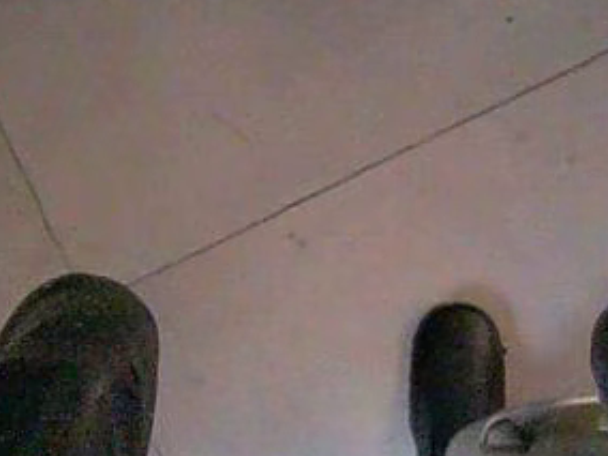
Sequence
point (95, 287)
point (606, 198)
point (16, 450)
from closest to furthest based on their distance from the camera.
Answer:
point (16, 450) < point (95, 287) < point (606, 198)

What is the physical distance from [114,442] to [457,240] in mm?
583

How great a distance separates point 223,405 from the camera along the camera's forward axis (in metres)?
0.681

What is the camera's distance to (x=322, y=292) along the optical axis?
0.669 meters

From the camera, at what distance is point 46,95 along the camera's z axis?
0.698 meters

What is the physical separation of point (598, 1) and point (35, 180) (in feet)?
1.486

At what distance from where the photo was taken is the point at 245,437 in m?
0.678

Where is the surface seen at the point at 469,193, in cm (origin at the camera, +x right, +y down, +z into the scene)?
(12.6, -2.6, 65.0)

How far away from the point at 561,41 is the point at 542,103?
47 millimetres

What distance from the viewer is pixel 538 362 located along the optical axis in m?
0.642

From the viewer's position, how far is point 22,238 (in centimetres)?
70.2

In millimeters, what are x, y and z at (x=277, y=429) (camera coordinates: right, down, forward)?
(-20, 158, 674)

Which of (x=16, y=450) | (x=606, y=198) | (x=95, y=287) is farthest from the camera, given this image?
(x=606, y=198)

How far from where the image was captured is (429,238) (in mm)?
655

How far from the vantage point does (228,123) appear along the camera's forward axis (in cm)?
67.7

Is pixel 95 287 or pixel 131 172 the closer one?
pixel 95 287

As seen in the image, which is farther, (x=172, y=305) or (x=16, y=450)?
(x=172, y=305)

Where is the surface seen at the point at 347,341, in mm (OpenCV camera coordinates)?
(35, 88, 666)

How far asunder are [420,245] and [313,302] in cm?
9.4

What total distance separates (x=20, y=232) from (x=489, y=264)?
0.372 metres

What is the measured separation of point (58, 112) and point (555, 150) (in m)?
0.386

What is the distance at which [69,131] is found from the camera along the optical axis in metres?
0.695

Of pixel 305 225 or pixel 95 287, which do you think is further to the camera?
pixel 305 225
